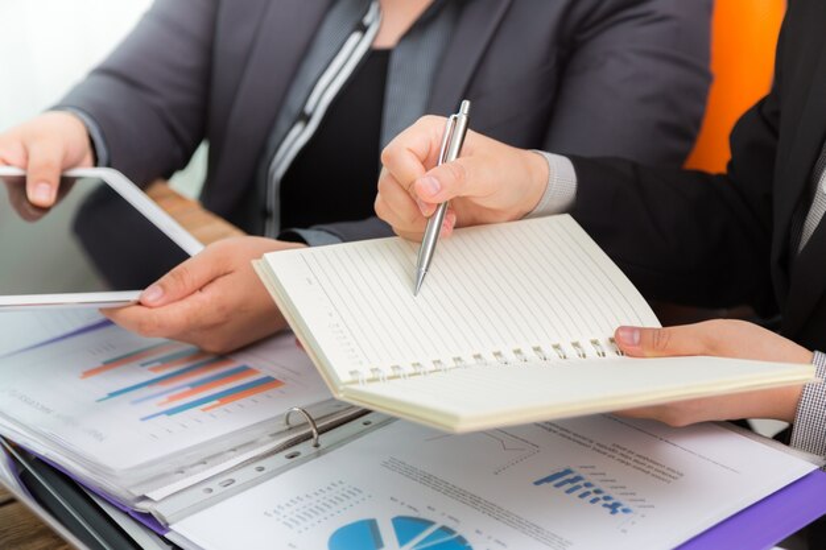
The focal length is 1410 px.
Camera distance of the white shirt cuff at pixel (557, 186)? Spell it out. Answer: eighty-seven centimetres
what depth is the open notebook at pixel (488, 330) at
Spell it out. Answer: seventy-one centimetres
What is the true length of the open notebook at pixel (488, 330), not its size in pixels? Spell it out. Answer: twenty-seven centimetres
